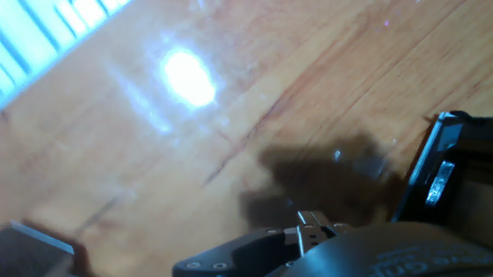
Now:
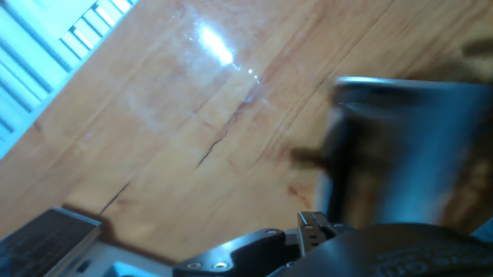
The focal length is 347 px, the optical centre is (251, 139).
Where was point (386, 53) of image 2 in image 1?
[426, 76]
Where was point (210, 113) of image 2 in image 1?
[228, 122]
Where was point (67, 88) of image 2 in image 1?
[51, 71]
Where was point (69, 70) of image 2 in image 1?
[59, 47]
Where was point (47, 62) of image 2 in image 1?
[32, 38]
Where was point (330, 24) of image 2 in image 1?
[371, 37]
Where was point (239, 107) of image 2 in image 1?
[263, 117]
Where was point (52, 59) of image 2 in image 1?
[39, 35]
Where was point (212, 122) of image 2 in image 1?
[229, 133]
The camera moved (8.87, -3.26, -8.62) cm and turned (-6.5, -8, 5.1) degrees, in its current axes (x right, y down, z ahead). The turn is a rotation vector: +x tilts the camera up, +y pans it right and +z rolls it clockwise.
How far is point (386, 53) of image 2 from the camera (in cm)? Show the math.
Match in image 1: (426, 76)
Lens distortion: small
With the camera's turn undone = (426, 76) rotated by (6.5, 8, -5.1) degrees = (490, 7)
Parallax in x = 490 - 386 = 104 px
Pixels from centre = 490 - 251 = 239 px
Depth = (focal length * move right - pixels from centre * move ahead) / parallax = (347 * 8.87 - 239 * (-8.62)) / 104 = (3077.89 - (-2060.18)) / 104 = 5138.07 / 104 = 49.4 cm
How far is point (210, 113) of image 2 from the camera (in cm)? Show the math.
Match in image 1: (228, 122)
Lens distortion: small
With the camera's turn undone = (228, 122) rotated by (6.5, 8, -5.1) degrees = (273, 82)
Parallax in x = 273 - 210 = 63 px
Pixels from centre = 273 - 251 = 22 px
Depth = (focal length * move right - pixels from centre * move ahead) / parallax = (347 * 8.87 - 22 * (-8.62)) / 63 = (3077.89 - (-189.64)) / 63 = 3267.53 / 63 = 51.9 cm
